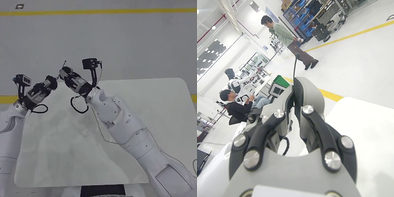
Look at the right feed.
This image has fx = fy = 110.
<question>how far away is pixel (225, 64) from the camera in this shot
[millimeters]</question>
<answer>around 5869 millimeters</answer>
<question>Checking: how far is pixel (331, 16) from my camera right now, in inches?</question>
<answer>around 126.5 inches</answer>
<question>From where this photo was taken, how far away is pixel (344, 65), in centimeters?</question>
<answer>around 178.3 centimeters</answer>
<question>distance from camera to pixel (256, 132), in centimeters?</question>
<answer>around 7.6 centimeters</answer>
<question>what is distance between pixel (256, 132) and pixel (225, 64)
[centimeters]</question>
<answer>around 736.0 centimeters</answer>
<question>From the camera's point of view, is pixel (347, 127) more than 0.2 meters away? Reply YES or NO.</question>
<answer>YES</answer>
